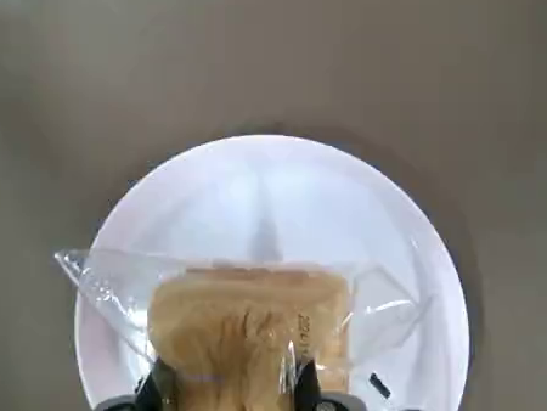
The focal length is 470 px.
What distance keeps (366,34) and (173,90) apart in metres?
0.10

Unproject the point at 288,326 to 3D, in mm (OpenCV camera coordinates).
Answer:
(5, 39, 150)

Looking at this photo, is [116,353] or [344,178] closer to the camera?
[344,178]

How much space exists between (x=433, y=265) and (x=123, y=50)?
191 millimetres

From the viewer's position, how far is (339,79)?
0.765ft

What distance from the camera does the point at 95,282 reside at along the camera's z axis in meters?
0.24

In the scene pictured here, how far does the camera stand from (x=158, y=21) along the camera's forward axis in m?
0.25

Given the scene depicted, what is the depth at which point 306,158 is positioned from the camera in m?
0.22

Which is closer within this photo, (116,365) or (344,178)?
(344,178)

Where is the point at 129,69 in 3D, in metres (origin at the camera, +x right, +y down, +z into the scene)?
(-0.077, -0.072, 0.248)

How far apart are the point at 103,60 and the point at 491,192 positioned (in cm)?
20.9

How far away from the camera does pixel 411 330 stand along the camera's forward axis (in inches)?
8.59

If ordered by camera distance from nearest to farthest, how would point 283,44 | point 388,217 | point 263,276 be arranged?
1. point 263,276
2. point 388,217
3. point 283,44

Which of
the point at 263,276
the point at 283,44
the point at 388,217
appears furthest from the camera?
the point at 283,44

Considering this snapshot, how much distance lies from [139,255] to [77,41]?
4.81 inches

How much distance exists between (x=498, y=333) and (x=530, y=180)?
0.07m

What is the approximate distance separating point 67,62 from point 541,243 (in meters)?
0.26

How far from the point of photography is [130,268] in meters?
0.24

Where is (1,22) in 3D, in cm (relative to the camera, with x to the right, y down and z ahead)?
(-15.3, -10.3, 25.9)

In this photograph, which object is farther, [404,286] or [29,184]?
[29,184]

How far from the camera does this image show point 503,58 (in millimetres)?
223

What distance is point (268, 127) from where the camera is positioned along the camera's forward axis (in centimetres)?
23.8

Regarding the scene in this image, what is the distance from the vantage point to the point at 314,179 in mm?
222
